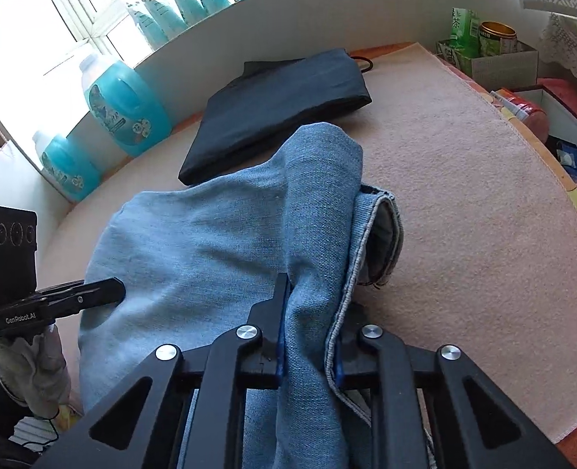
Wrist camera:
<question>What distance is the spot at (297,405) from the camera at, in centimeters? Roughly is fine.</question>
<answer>Around 8 centimeters.</answer>
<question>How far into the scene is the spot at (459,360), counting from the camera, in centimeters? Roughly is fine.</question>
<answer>It's 6 centimeters away.</answer>
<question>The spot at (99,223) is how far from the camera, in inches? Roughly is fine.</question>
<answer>The depth is 16 inches.</answer>
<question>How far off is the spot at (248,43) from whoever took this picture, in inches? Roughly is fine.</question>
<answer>It's roughly 16 inches from the lens.</answer>
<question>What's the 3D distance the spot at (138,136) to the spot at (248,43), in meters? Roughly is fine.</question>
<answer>approx 0.31 meters</answer>
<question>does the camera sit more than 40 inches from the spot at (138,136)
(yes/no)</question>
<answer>no</answer>
